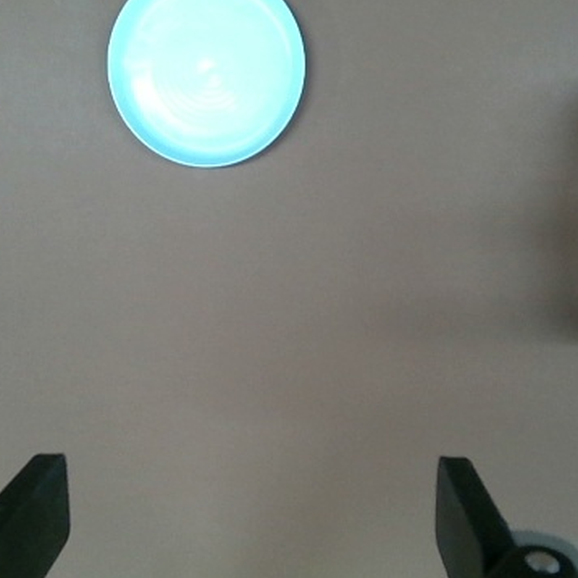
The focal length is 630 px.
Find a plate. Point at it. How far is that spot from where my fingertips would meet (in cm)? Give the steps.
Where the fingertips would meet: at (251, 492), depth ≈ 16.4 cm
Plate: at (205, 58), depth ≈ 59.0 cm
Ahead = object depth - fingertip depth = 59.0 - 16.4 = 42.6 cm
Right of the fingertips ≈ -7.0 cm
Down from the fingertips ≈ -24.8 cm
Distance = √(ahead² + right² + down²) = √(42.6² + (-7.0)² + (-24.8)²) = 49.8 cm
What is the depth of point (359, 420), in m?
0.649
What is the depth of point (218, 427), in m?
0.658
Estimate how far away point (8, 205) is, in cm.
62.9
